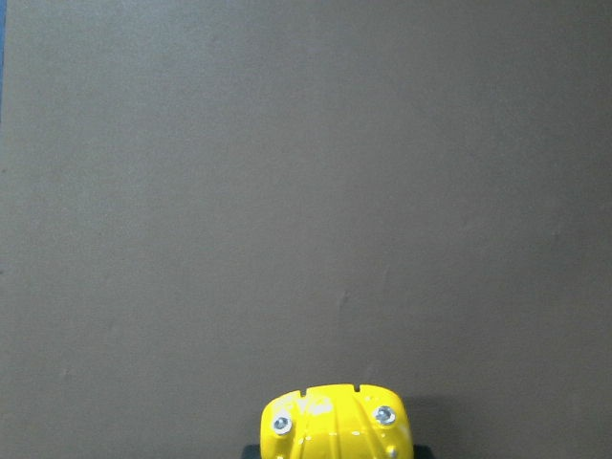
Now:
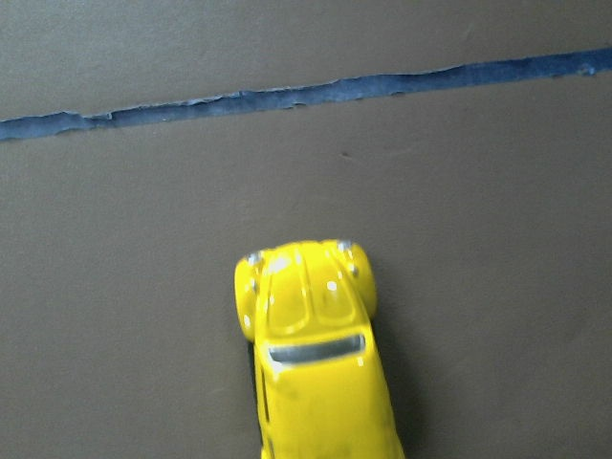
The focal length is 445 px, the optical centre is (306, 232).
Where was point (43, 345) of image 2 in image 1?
out of view
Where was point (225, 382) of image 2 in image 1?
out of view
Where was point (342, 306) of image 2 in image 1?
out of view
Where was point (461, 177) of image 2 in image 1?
out of view
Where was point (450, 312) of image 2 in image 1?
out of view
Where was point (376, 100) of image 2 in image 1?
out of view
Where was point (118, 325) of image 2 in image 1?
out of view
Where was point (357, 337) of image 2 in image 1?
out of view
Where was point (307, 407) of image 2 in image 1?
out of view
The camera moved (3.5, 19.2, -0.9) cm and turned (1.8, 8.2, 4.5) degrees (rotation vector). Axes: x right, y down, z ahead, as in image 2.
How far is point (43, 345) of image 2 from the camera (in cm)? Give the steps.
Same point in image 1: out of view, so can't triangulate
Depth by eye ≈ 16.4 cm
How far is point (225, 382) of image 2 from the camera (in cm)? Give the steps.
Same point in image 1: out of view, so can't triangulate
Depth by eye ≈ 16.4 cm
